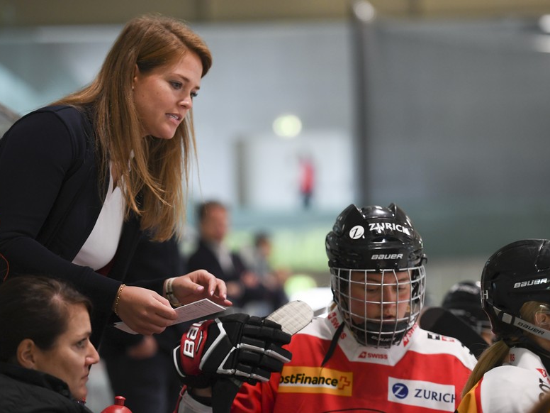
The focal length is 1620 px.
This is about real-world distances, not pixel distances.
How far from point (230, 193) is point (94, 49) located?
9.89 feet

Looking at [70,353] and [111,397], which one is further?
[111,397]

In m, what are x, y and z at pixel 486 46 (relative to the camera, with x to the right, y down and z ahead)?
(1.98, -1.50, 15.23)

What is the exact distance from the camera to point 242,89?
23701 millimetres

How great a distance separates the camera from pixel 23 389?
328cm

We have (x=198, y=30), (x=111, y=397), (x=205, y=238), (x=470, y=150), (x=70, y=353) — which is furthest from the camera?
(x=198, y=30)

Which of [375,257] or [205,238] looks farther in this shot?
[205,238]

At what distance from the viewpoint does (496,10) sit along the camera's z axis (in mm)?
22956

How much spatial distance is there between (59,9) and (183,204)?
19112 millimetres

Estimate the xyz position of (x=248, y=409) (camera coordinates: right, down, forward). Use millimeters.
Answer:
(-69, 526, 4218)

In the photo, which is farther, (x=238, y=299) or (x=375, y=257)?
(x=238, y=299)

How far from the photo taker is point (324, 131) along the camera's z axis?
23.7 meters

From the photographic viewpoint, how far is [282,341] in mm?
3766

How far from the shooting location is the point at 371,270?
4.35 m

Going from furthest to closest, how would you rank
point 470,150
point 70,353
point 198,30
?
point 198,30, point 470,150, point 70,353

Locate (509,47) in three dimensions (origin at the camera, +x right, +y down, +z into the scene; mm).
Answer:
(2204, -1486, 15232)

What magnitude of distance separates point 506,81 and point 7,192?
11.6 meters

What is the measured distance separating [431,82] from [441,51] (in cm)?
34

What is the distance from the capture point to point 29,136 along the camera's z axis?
3.90 m

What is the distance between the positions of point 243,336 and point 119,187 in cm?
76

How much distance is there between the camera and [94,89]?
14.4 ft

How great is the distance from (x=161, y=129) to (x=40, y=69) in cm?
1194

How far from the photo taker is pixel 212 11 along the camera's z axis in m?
24.2
